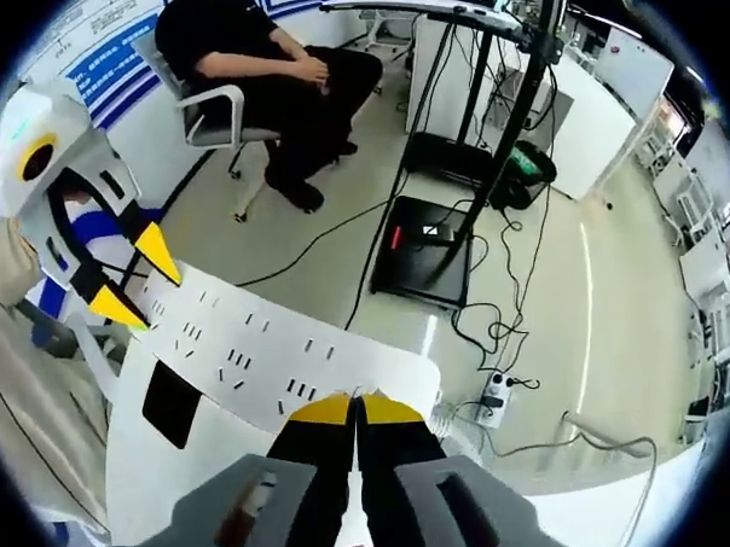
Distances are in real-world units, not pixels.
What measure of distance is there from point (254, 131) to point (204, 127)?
25.7 centimetres

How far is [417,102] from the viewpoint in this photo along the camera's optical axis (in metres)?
1.111

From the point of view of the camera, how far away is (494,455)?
2.226 feet

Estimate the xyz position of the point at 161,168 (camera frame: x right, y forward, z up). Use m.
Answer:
(-1.151, 1.001, 0.611)

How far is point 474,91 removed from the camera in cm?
71.6

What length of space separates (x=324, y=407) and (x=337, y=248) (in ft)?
3.182

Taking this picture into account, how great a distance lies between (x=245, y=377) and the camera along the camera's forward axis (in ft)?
0.410

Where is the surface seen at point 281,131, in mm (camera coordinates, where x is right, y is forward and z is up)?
(-245, 638, 426)

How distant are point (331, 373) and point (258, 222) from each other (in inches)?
44.12

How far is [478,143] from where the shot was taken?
3.955 feet

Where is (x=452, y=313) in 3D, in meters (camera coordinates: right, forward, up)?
(0.334, 0.917, -0.150)

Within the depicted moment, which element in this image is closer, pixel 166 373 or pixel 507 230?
pixel 166 373

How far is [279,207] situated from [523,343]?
4.066 ft

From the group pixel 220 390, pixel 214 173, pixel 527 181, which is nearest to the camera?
pixel 220 390

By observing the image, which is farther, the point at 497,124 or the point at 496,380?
the point at 497,124

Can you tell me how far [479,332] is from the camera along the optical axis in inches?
34.68

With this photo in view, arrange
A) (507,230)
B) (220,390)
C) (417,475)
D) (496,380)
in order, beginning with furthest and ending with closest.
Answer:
1. (507,230)
2. (496,380)
3. (220,390)
4. (417,475)

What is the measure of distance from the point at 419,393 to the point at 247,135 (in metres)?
0.839

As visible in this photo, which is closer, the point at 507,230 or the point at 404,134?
the point at 507,230

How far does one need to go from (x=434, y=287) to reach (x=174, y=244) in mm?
1289

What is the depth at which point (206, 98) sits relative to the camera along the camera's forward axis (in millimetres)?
480

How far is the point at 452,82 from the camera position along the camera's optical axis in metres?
0.932

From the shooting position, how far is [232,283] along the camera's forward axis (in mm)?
986
